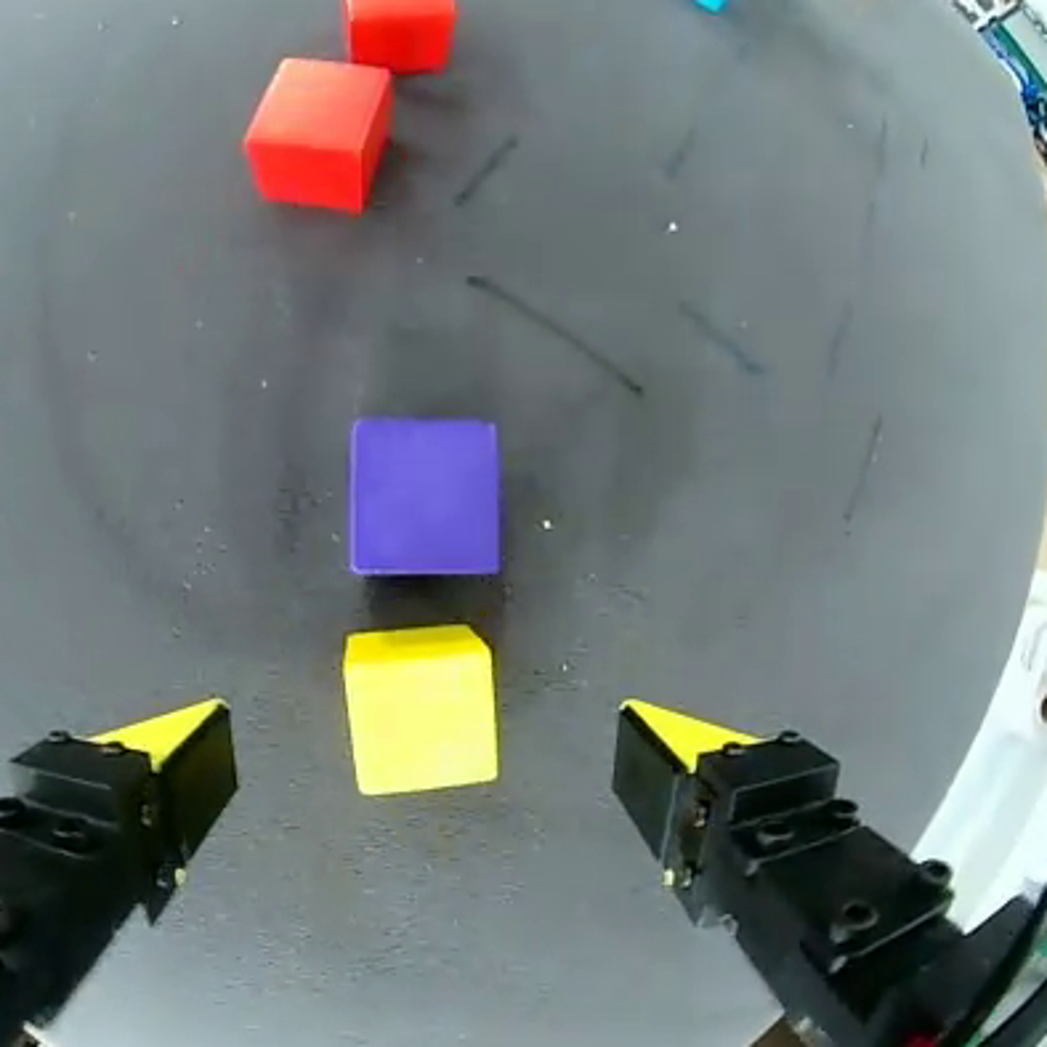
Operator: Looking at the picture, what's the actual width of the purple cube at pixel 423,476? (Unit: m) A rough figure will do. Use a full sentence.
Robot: The span of the purple cube at pixel 423,476 from edge to edge is 0.03 m.
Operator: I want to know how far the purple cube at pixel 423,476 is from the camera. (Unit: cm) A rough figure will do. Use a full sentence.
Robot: From where the picture was taken, the purple cube at pixel 423,476 is about 11 cm away.
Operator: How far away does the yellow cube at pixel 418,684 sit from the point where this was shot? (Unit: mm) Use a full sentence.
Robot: From where the picture was taken, the yellow cube at pixel 418,684 is about 108 mm away.
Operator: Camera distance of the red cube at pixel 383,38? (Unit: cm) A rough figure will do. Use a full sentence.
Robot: The z-distance from the camera to the red cube at pixel 383,38 is 12 cm.
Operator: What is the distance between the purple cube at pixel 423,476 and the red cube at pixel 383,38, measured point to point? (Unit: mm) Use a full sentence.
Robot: The estimated distance from the red cube at pixel 383,38 to the purple cube at pixel 423,476 is 133 mm.
